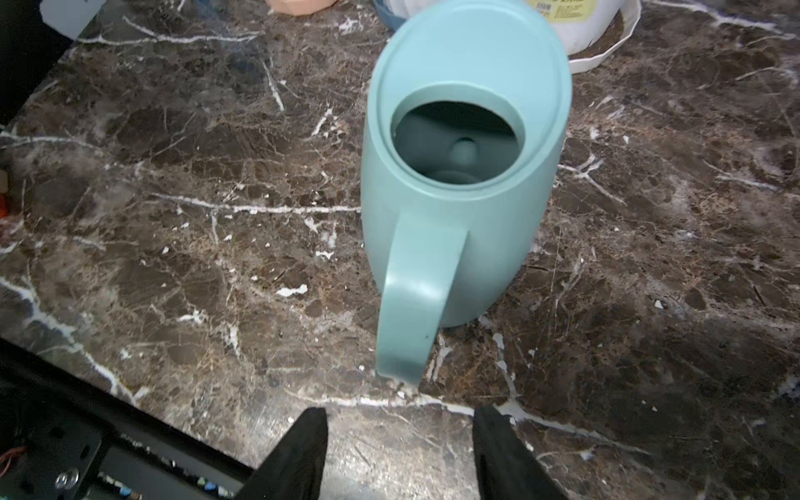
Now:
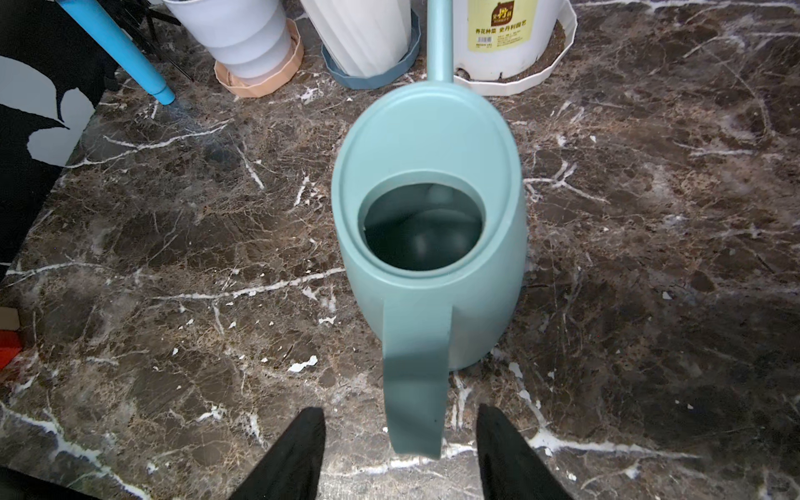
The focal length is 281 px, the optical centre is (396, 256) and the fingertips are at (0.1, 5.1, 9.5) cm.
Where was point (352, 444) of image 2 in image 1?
[326, 374]
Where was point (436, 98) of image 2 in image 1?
[498, 12]
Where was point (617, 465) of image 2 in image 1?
[574, 445]
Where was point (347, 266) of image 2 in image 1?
[367, 172]
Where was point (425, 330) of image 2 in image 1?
[437, 248]
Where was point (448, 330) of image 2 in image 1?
[458, 254]
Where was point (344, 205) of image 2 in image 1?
[380, 103]
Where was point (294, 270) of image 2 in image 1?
[300, 198]
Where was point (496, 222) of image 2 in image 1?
[532, 151]
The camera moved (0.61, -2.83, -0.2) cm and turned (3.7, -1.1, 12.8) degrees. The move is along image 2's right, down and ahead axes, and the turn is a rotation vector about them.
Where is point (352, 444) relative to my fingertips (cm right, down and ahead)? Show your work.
In image 1: (326, 374)
Lens distortion: small, but non-square pixels can throw off triangulation
Depth ≈ 24.2 cm
Right of the camera ≈ -3.8 cm
Down from the camera ≈ 15.1 cm
Offset = (right, down, depth) − fingertips = (-3.8, 15.1, 24.2) − (0.1, 5.1, 9.5) = (-3.9, 10.0, 14.7) cm
Would closing now pinch that exact spot? no
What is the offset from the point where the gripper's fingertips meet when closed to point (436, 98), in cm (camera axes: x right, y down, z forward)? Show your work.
In image 1: (498, 12)
Lens distortion: small
Without the rotation = (498, 12) rotated by (-3.7, 1.1, -12.8) degrees = (446, 25)
Parallax in y = 25 − 98 = -73 px
Pixels from centre = 25 − 256 = -231 px
Depth = (focal length × move down − pixels from centre × move ahead) ÷ parallax = (281 × (-2.83) − (-231) × (-0.2)) ÷ (-73) = (-795.23 − 46.2) ÷ (-73) = -841.43 ÷ (-73) = 11.5 cm
Right of the camera ≈ 1.6 cm
Down from the camera ≈ -6.1 cm
Offset = (right, down, depth) − fingertips = (1.6, -6.1, 11.5) − (0.1, 5.1, 9.5) = (1.5, -11.2, 2.0) cm
Would closing now pinch that exact spot? no
